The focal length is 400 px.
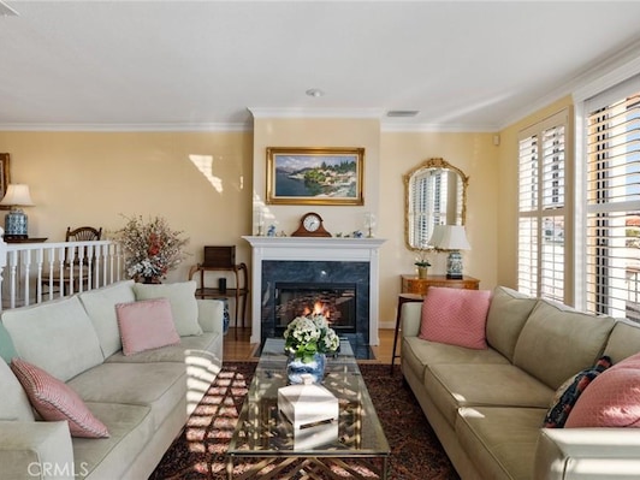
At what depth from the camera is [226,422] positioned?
8.78 ft

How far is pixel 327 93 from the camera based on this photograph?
4.06 m

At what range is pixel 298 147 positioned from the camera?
185 inches

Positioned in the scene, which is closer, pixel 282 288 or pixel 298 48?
pixel 298 48

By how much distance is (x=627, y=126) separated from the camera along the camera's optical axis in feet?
10.2

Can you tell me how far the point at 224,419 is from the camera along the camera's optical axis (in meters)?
2.72

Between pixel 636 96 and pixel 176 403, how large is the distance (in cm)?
385

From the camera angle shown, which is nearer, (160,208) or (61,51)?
(61,51)

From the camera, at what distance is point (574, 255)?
3.68 metres

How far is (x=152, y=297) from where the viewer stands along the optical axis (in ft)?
10.4

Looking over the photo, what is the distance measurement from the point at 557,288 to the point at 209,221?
4.06m

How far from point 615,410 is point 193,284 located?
9.55 ft

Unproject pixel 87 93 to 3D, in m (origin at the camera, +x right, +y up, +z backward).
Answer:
(-2.37, 1.49, -4.06)

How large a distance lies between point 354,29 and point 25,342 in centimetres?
271

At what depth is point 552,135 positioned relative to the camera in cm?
403

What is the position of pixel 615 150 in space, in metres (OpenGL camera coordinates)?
(2.36, 0.71, -3.25)

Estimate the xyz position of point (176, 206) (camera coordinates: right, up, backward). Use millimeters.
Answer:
(-1905, 445, -5301)

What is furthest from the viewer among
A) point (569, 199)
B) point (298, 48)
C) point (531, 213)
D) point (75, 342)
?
point (531, 213)

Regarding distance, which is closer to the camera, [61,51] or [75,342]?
[75,342]

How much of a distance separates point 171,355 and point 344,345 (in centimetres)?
125

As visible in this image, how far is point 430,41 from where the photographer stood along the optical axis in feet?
9.64

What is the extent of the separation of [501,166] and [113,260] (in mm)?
5179

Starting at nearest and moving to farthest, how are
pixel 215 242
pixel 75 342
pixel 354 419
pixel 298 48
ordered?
pixel 354 419, pixel 75 342, pixel 298 48, pixel 215 242
